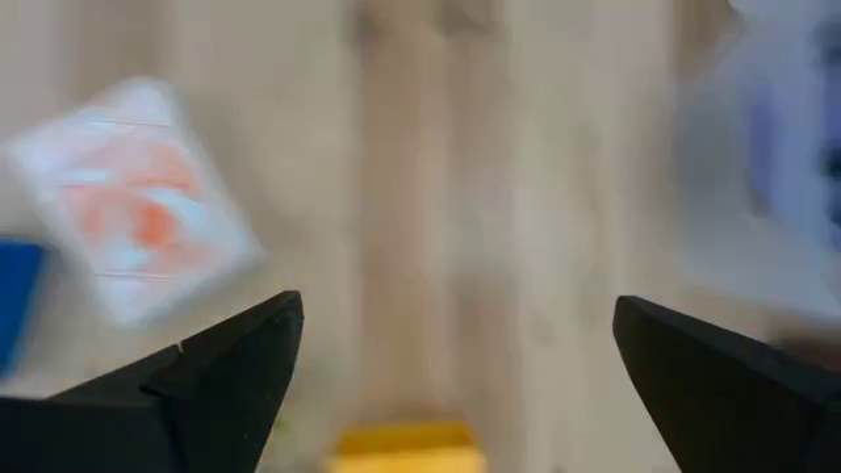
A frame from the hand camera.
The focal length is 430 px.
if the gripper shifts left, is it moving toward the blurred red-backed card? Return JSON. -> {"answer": true}
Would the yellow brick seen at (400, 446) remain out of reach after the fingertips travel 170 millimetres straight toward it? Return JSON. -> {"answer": false}
